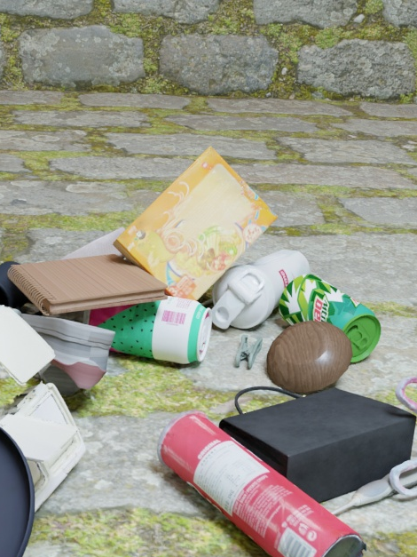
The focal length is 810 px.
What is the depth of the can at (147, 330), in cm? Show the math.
Edge pixels: (98, 324), (208, 344)
True span parallel to the image plane ≈ 15.5 cm
Apparent span = √((208 - 98)² + (344 - 324)²) = 112 px
Distance = focal length · true span / apparent span = 810 · 15.5 / 112 = 112.1 cm
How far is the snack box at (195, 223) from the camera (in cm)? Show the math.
Edge pixels: (150, 274), (244, 179)
True span parallel to the image plane ≈ 19.4 cm
Apparent span = √((244 - 150)² + (274 - 179)²) = 134 px
Distance = focal length · true span / apparent span = 810 · 19.4 / 134 = 117.3 cm
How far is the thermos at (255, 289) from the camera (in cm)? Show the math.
Edge pixels: (291, 249), (217, 328)
True span parallel to the image plane ≈ 16.7 cm
Apparent span = √((291 - 217)² + (328 - 249)²) = 108 px
Distance = focal length · true span / apparent span = 810 · 16.7 / 108 = 125.2 cm
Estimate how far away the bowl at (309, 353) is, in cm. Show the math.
Edge pixels: (266, 357), (351, 357)
True span parallel to the image plane ≈ 11.3 cm
Apparent span = 351 - 266 = 85 px
Distance = focal length · true span / apparent span = 810 · 11.3 / 85 = 107.7 cm
